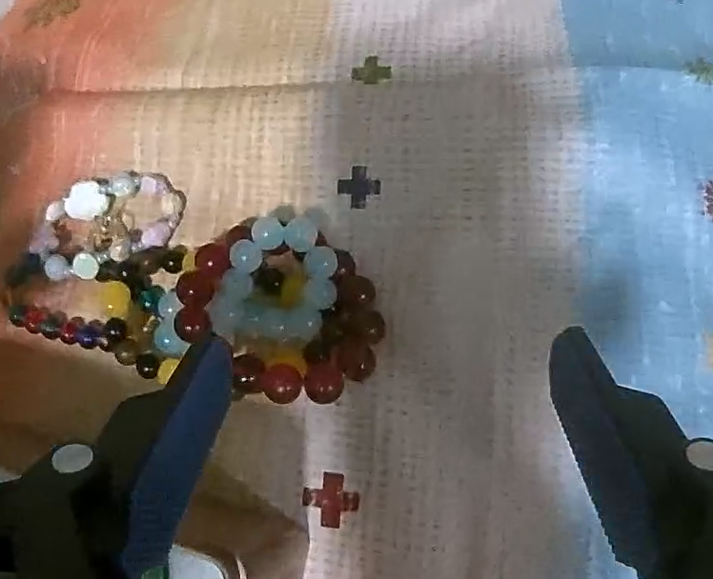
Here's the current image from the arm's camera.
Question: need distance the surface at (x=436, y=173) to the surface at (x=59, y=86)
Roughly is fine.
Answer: Estimated: 19 cm.

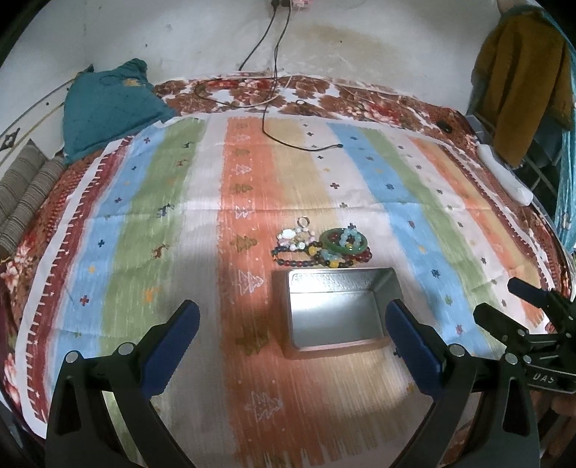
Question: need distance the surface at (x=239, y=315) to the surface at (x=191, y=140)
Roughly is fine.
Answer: Estimated: 47 cm.

